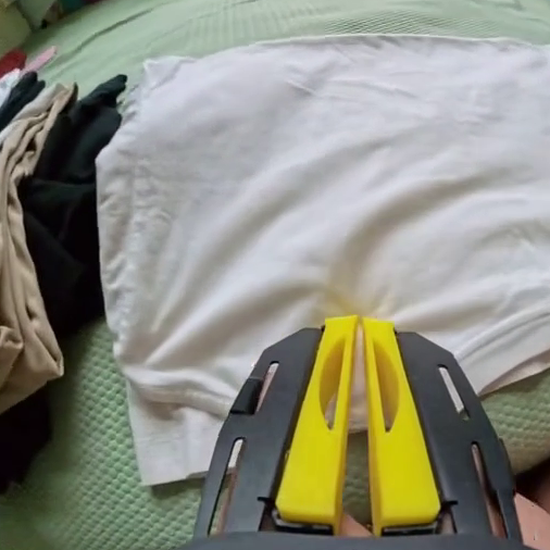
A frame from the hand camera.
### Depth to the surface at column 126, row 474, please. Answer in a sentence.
The surface at column 126, row 474 sits 15.0 centimetres from the camera.

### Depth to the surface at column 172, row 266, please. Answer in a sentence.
The surface at column 172, row 266 sits 17.0 centimetres from the camera.

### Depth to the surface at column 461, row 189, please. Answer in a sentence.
The surface at column 461, row 189 sits 16.9 centimetres from the camera.

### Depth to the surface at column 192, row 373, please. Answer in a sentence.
The surface at column 192, row 373 sits 15.3 centimetres from the camera.

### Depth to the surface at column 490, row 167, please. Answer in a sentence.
The surface at column 490, row 167 sits 17.3 centimetres from the camera.

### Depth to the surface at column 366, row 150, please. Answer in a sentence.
The surface at column 366, row 150 sits 19.1 centimetres from the camera.

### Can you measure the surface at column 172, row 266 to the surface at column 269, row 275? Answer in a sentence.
Going straight from the surface at column 172, row 266 to the surface at column 269, row 275 covers 5.5 centimetres.

